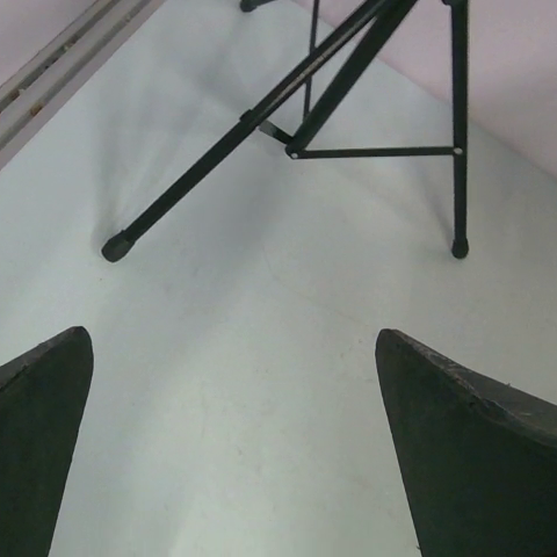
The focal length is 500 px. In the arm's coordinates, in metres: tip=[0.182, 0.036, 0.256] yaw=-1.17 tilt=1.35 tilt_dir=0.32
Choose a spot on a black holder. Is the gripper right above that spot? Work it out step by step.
Black holder: at (385, 22)
Where the gripper would land: (118, 446)
Error right in the picture: about 0.147 m
Error up in the picture: about 0.293 m
Picture right, in the arm's axes = (cos(yaw), sin(yaw)) = (cos(-1.17), sin(-1.17)) = (0.390, -0.921)
Picture up, in the arm's axes = (-sin(yaw), cos(yaw)) = (0.921, 0.390)
Move = error right * picture right + error up * picture up = 0.147 * (0.390, -0.921) + 0.293 * (0.921, 0.390) = (0.327, -0.021) m
Target = tip + move = (0.182, 0.036) + (0.327, -0.021) = (0.509, 0.015) m
Distance to move = sqrt(0.327^2 + (-0.021)^2) = 0.328 m
Lined up (within 0.02 m)? 0.328 >= 0.02, so no
